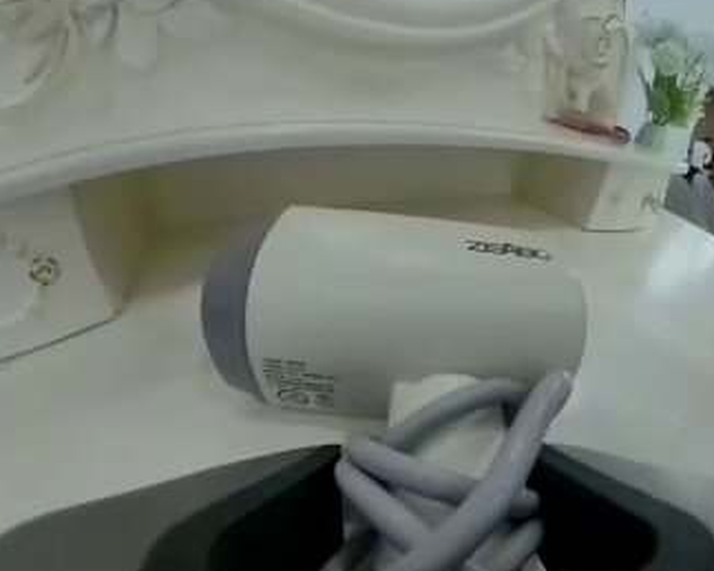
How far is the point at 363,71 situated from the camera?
24.2 cm

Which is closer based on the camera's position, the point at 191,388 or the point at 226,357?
the point at 226,357

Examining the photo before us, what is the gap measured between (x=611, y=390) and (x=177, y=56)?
328mm

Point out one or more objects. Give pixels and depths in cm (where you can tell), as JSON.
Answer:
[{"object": "grey cord", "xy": [443, 525]}, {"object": "hair dryer", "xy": [396, 313], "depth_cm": 9.1}, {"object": "table", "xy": [706, 364], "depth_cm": 13.3}]

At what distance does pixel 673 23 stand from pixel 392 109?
402mm

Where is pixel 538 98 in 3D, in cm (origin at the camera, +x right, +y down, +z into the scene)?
(18.9, -20.9, 29.9)

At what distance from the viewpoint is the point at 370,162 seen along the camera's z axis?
0.28 m

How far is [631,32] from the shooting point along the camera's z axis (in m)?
0.28

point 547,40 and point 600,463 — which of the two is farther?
point 547,40

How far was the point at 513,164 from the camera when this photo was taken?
32.5 cm

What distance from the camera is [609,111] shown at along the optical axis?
27.4cm

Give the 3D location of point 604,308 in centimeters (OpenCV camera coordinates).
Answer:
(16.1, 1.6, 18.0)

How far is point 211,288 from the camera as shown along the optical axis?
4.24 inches

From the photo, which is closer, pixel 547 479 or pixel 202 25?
pixel 547 479

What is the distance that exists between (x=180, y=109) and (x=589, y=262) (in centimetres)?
33.2

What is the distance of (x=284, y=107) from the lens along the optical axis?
0.24 m

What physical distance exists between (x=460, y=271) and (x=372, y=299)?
0.03 m

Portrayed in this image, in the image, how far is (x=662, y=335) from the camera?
15.6 centimetres
